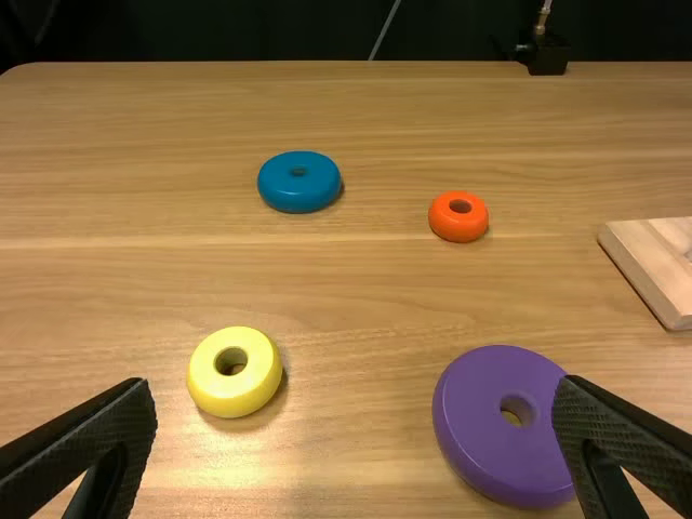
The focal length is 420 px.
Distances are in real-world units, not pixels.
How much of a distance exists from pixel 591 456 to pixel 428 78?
1.717 feet

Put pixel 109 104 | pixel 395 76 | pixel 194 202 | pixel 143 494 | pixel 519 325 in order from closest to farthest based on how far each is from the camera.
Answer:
pixel 143 494, pixel 519 325, pixel 194 202, pixel 109 104, pixel 395 76

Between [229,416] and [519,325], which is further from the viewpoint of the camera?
[519,325]

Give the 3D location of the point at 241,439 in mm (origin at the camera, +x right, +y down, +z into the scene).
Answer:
(-53, 89, 206)

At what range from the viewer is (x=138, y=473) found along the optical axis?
0.242ft

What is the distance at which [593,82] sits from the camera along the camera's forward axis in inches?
20.59

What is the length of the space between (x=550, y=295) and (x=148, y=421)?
258 mm

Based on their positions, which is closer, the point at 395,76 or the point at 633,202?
the point at 633,202

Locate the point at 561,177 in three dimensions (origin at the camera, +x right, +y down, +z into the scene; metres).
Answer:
(0.187, -0.070, 0.371)

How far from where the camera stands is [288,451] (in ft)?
0.662

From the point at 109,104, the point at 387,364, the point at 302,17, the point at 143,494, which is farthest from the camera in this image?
the point at 302,17

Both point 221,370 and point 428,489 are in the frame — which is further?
point 221,370

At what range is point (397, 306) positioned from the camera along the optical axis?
0.875 feet

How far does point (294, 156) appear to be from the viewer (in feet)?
1.166

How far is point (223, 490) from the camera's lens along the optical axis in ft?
0.620

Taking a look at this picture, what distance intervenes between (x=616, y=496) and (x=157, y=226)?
321mm

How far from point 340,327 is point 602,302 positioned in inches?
6.70

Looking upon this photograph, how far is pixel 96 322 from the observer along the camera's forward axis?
0.255 metres

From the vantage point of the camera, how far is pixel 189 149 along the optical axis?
398 mm

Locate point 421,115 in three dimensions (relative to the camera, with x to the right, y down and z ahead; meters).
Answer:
(0.077, -0.153, 0.453)

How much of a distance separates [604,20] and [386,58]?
0.334 m

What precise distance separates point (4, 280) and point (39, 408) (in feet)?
0.369

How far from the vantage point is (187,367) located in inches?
9.21
